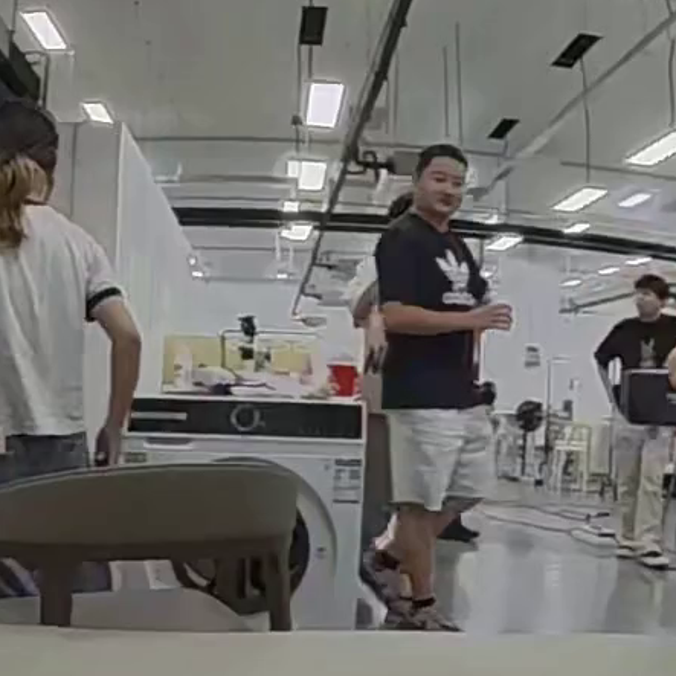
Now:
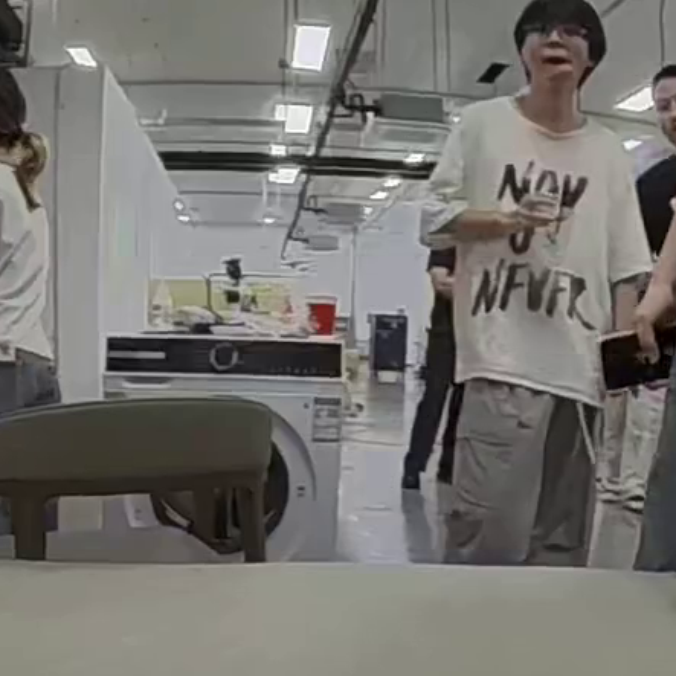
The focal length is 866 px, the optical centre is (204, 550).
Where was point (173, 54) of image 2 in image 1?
[188, 110]
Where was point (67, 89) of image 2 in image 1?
[84, 145]
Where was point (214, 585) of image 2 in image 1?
[242, 650]
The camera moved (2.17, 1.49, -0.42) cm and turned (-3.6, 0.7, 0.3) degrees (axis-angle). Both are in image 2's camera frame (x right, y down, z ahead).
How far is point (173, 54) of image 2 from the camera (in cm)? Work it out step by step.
In image 1: (188, 110)
Lens distortion: too large to triangulate
Depth ≈ 788.6 cm
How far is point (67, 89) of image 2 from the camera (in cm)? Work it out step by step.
In image 1: (84, 145)
Lens distortion: too large to triangulate
Depth ≈ 641.0 cm
